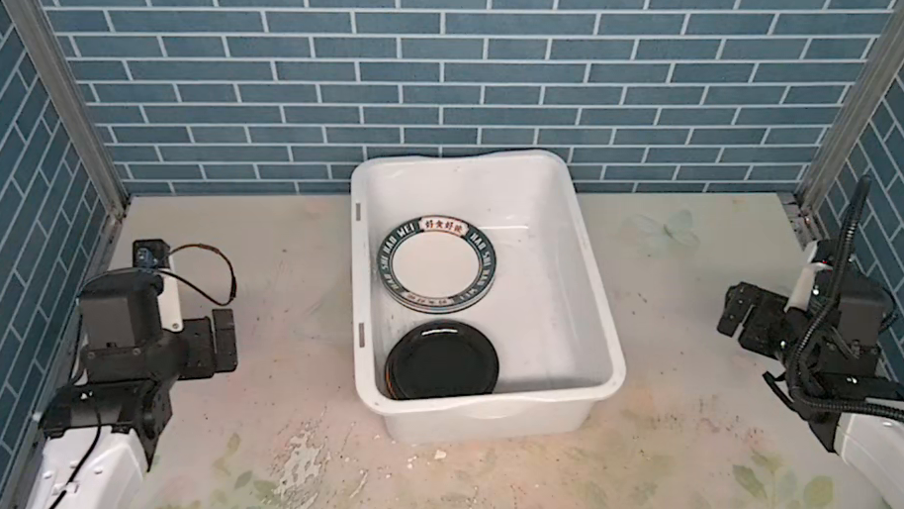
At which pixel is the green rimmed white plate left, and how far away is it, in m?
(432, 263), 1.117 m
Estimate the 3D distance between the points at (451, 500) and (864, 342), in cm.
49.5
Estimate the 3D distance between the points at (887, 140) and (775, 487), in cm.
54.6
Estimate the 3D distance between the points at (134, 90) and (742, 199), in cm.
100.8
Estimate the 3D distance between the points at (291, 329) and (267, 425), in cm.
15.2
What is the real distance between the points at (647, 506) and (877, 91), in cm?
71.5
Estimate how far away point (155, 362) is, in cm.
66.1
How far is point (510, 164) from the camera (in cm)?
111.1
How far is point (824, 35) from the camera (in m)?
1.038
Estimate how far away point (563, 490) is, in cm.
91.7
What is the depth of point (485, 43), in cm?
104.0
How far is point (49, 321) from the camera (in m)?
1.068
